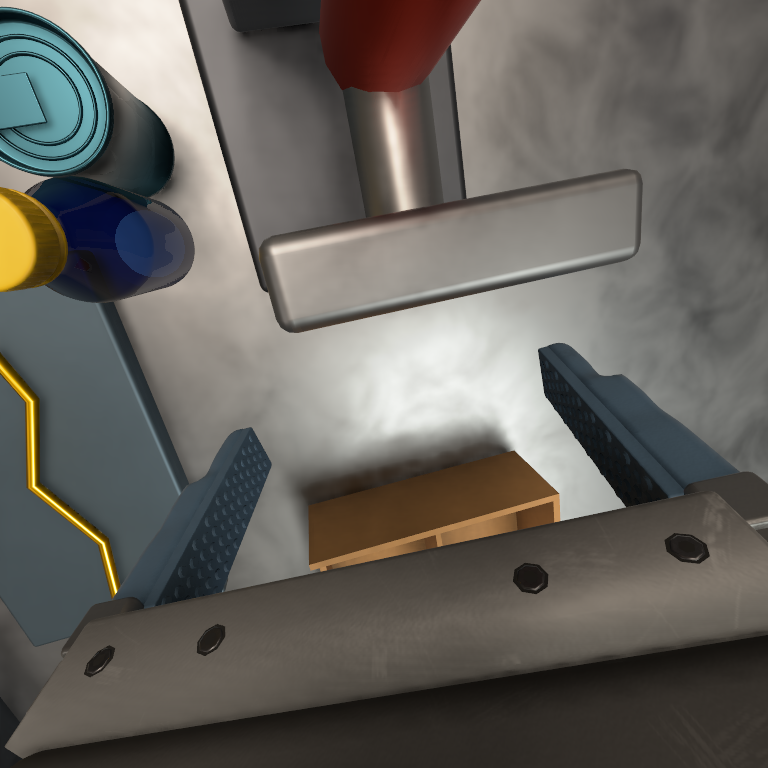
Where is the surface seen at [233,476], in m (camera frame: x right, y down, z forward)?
(-0.051, 0.031, 0.136)

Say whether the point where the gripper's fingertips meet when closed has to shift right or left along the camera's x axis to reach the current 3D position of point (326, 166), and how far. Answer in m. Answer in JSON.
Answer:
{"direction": "left", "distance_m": 0.028}

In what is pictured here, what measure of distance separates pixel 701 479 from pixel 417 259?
0.07 m

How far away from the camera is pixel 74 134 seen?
0.442 ft

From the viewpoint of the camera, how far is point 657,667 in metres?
0.04

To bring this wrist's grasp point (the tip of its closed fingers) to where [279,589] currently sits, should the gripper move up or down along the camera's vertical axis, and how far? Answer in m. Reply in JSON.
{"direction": "down", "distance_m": 0.025}

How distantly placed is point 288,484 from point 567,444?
20.2cm

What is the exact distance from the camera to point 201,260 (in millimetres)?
213

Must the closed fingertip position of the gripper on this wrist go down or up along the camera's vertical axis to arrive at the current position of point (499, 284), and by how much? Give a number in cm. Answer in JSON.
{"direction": "up", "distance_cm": 2.8}

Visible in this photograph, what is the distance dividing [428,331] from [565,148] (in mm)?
129

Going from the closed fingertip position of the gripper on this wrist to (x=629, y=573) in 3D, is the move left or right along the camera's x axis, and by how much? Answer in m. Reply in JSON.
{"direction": "right", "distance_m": 0.028}

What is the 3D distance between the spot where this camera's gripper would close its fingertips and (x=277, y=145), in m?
0.12

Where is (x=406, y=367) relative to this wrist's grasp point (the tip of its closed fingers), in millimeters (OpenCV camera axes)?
(10, -21, 99)

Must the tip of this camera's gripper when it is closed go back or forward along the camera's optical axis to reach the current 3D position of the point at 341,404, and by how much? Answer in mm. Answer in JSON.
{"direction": "forward", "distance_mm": 99}

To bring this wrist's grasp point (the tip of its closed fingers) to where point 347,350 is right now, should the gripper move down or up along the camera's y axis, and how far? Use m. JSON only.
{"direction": "up", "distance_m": 0.031}

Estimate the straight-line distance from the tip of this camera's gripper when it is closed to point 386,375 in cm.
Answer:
10.0

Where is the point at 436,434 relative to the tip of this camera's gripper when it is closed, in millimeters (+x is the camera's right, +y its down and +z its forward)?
(32, 24, 118)

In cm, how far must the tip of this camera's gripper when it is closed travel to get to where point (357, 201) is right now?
9.2

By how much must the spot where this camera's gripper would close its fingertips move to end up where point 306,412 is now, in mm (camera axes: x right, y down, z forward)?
(-53, 8, 96)

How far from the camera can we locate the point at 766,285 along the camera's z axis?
0.930ft
